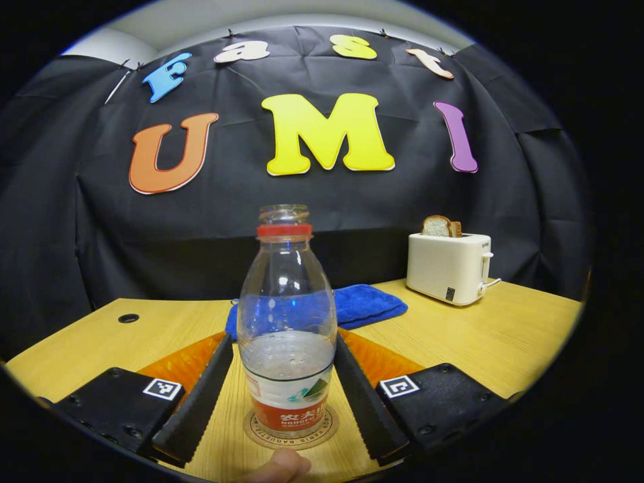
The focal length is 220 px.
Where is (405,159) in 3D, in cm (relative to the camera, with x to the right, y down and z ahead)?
(23.8, -25.2, 52.1)

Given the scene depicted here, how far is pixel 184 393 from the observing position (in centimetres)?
5.4

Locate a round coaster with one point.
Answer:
(257,435)

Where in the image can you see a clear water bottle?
[286, 315]

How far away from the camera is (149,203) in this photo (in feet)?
1.326

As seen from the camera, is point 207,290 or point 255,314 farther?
point 207,290

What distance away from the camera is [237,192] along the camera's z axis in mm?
444

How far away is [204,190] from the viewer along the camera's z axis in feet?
1.413

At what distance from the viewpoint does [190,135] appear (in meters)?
0.428

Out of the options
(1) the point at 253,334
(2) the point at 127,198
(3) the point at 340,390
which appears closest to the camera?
(1) the point at 253,334

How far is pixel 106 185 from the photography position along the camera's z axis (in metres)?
0.362

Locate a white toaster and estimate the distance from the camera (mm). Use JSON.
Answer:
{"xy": [450, 267], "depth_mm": 377}

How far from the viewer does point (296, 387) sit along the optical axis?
0.087m

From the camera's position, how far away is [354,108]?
0.488m

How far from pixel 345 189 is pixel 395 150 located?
209 mm

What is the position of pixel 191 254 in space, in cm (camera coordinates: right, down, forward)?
(-30.0, 3.4, 43.0)

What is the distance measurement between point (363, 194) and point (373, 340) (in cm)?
36.2

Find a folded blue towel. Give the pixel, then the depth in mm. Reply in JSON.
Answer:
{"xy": [367, 303], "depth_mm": 376}

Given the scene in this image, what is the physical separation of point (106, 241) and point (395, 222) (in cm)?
81.3

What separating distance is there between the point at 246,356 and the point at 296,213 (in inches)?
3.47

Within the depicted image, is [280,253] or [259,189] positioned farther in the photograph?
[259,189]
